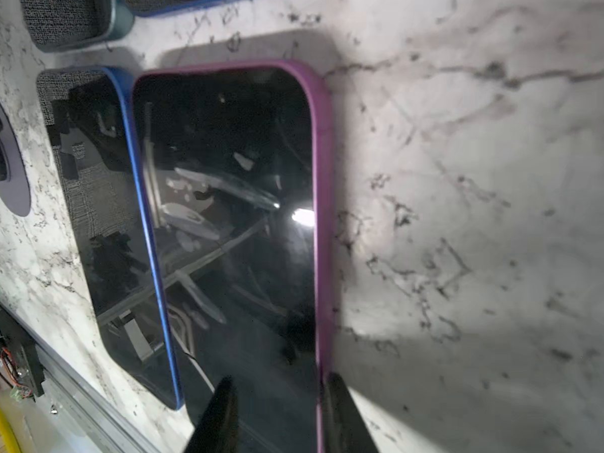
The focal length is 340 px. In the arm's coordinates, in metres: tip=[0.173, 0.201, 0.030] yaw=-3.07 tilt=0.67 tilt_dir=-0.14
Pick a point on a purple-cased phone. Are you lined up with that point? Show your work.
Purple-cased phone: pixel (237, 229)
Going straight down, the gripper lands at: (288, 372)
Gap right in the picture: about -0.018 m
Gap up in the picture: about 0.040 m
Picture right, in the arm's axes = (cos(yaw), sin(yaw)) = (cos(-3.07), sin(-3.07)) = (-0.997, -0.072)
Picture up, in the arm's axes = (-sin(yaw), cos(yaw)) = (0.072, -0.997)
Move = gap right * picture right + gap up * picture up = -0.018 * (-0.997, -0.072) + 0.040 * (0.072, -0.997) = (0.021, -0.039) m
New position = tip + move = (0.173, 0.201) + (0.021, -0.039) = (0.194, 0.162) m
Distance to move = sqrt(0.021^2 + (-0.039)^2) = 0.044 m
Lined up (within 0.02 m)? 0.044 >= 0.02, so no
